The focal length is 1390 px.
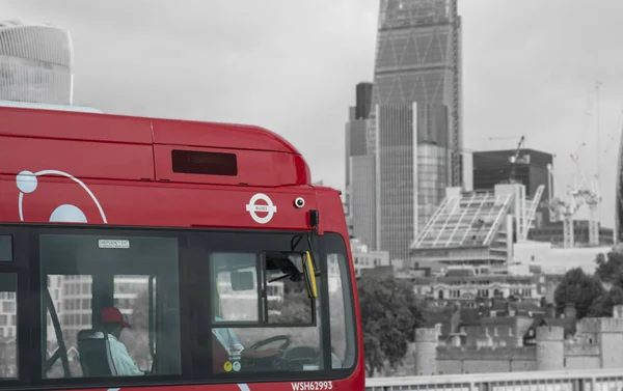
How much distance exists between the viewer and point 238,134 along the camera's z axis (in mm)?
11961

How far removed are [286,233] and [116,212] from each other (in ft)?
5.17

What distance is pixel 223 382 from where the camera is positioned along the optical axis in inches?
447

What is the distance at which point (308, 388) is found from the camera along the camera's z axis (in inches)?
465

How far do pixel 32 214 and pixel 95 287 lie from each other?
0.74m

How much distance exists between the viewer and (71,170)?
11.1 metres

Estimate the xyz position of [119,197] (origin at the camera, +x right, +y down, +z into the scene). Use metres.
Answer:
(-1.54, 0.02, 11.21)

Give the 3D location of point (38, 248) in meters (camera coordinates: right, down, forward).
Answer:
(-2.09, 0.41, 10.71)

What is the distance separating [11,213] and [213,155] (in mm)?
1916

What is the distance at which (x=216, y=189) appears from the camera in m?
11.7

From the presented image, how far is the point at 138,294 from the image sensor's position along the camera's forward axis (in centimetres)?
1106

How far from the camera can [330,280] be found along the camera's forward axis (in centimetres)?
1208

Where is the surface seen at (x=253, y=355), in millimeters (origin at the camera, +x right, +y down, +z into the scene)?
(-477, 1324, 11547)

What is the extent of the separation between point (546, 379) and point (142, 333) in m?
9.62

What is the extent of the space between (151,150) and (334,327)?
219cm

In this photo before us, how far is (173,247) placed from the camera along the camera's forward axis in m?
11.4

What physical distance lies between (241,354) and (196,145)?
179 centimetres

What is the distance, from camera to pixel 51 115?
11.1 meters
